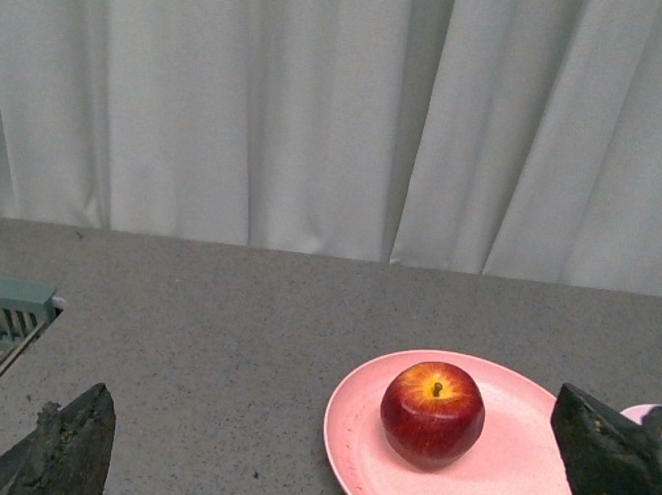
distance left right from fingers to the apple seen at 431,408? right by 105 mm
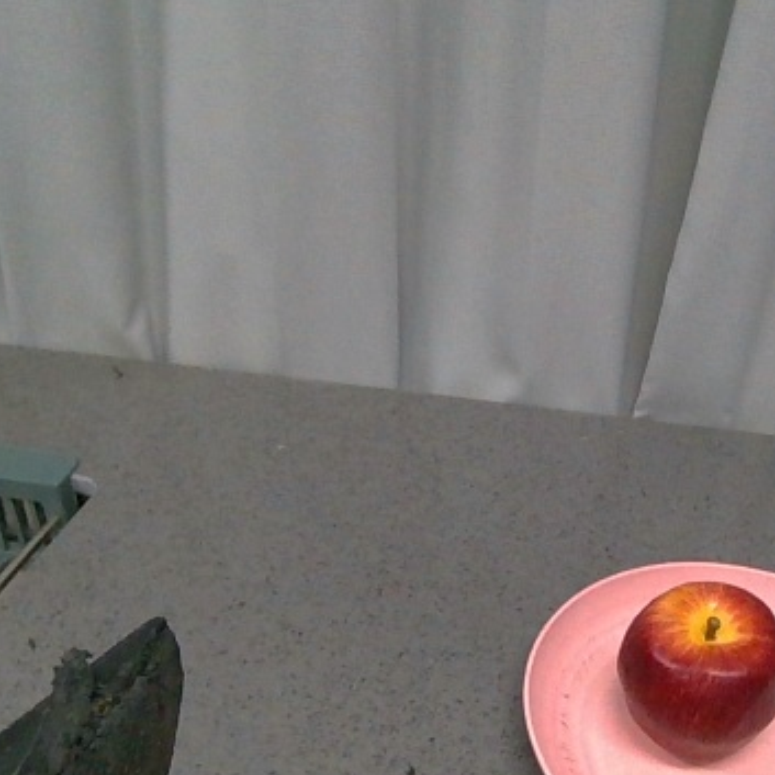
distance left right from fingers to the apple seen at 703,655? right by 104 mm
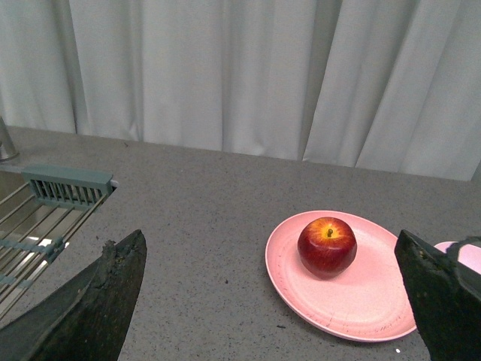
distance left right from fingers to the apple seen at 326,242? right by 106 mm
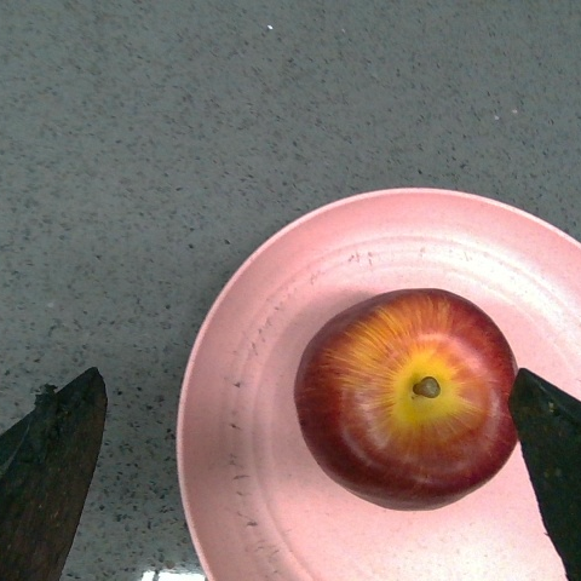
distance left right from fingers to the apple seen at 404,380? right by 38 mm
